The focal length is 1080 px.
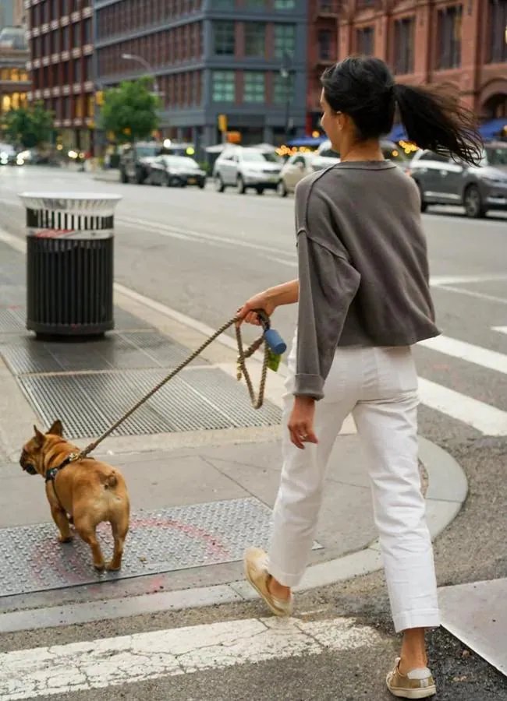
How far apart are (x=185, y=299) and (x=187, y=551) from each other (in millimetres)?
7949

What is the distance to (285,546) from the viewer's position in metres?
3.74

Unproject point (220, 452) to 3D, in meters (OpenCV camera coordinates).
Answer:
(-0.18, 0.57, 6.03)

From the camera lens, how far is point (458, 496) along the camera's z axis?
214 inches

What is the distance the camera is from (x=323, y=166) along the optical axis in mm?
33500

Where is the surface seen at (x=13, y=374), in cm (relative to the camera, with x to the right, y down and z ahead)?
(-172, 17, 779)

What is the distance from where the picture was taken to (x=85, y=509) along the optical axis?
13.9 feet

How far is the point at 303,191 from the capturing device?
10.7 feet

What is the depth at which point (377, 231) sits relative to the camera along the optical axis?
331 centimetres

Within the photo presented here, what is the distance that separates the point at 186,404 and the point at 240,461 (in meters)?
1.33

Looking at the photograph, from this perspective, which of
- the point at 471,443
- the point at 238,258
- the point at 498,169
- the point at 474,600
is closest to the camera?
the point at 474,600

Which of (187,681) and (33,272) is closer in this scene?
(187,681)

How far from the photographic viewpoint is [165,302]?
12.2m

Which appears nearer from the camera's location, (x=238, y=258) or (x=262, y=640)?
(x=262, y=640)

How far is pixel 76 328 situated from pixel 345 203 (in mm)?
5780

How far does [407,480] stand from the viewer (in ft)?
11.1

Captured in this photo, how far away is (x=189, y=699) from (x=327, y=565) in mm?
1302

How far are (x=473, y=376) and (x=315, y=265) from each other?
5.37 m

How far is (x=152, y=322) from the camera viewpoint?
10281 millimetres

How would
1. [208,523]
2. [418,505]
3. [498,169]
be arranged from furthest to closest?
1. [498,169]
2. [208,523]
3. [418,505]

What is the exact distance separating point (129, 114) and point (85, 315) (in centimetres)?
7097

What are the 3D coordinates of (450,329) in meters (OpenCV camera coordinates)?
(1.90, -0.20, 10.48)

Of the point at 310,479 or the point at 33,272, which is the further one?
the point at 33,272
